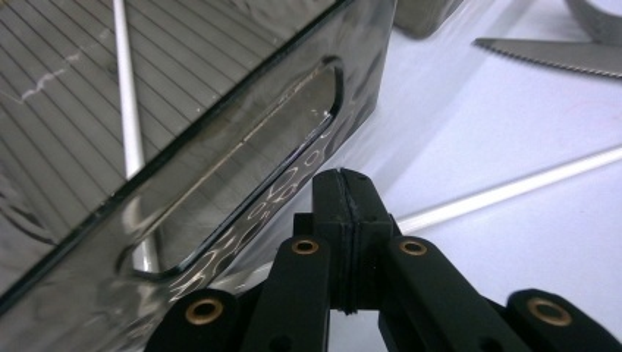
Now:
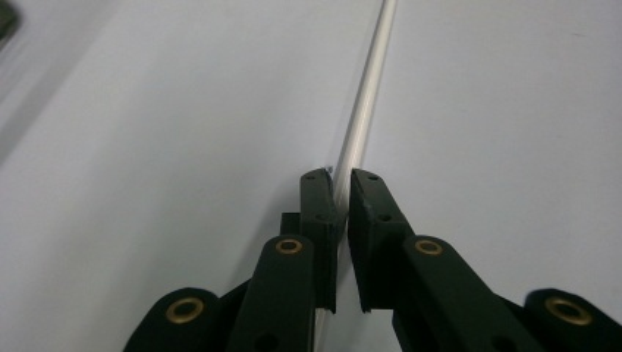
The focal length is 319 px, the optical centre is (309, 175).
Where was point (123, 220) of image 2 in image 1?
hidden
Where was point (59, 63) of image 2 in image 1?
[398, 151]
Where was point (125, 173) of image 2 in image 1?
hidden
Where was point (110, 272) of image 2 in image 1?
out of view
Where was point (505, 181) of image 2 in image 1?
out of view
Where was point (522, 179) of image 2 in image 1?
out of view
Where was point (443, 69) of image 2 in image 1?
out of view
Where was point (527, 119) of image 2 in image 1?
out of view
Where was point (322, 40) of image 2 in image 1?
out of view
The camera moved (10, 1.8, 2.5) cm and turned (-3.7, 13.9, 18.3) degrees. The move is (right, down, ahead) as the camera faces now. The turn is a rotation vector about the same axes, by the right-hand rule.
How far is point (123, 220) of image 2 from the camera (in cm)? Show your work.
In image 1: hidden, so can't triangulate
Depth ≈ 11.1 cm
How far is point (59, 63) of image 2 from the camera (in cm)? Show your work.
In image 1: (398, 151)
Lens distortion: small
Corrected for the turn = (398, 151) rotated by (3.7, -13.9, -18.3) degrees = (305, 117)
Shift in x = 305 - 59 = 246 px
Pixels from centre = 305 - 309 = -4 px
Depth = (focal length × move right - pixels from centre × move ahead) / shift = (319 × 10 - (-4) × 2.5) / 246 = (3190 - (-10)) / 246 = 3200 / 246 = 13.0 cm
